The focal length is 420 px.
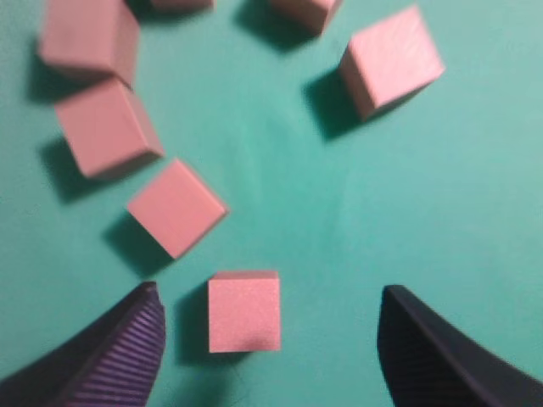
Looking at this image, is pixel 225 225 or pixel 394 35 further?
pixel 225 225

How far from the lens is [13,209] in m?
0.204

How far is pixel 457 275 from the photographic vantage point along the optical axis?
209mm

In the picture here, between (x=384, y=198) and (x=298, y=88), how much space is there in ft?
0.228

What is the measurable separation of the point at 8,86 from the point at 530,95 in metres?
0.258

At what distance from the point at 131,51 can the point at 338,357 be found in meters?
0.178

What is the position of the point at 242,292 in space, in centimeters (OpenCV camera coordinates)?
(-1.3, 4.4, 17.6)

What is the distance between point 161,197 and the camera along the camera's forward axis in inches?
6.91

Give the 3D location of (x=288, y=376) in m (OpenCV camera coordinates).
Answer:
(0.008, 0.093, 0.206)

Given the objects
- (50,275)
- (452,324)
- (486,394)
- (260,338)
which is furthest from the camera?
(50,275)

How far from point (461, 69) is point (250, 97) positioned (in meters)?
0.107

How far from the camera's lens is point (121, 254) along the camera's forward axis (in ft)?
0.672

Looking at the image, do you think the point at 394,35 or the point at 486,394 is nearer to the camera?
the point at 486,394

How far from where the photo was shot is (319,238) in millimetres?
207

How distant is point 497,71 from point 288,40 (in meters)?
0.107

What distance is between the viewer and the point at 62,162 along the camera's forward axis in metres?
0.205

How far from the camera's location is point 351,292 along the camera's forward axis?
207 millimetres

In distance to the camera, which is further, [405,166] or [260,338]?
[405,166]

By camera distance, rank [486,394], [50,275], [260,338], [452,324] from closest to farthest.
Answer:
[486,394] < [452,324] < [260,338] < [50,275]

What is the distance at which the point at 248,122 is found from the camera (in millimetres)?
205

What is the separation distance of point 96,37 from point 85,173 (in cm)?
5.6

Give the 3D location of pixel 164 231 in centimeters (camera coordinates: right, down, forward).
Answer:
(-4.6, 1.8, 17.6)

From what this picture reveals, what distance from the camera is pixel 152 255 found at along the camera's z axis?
20.5cm
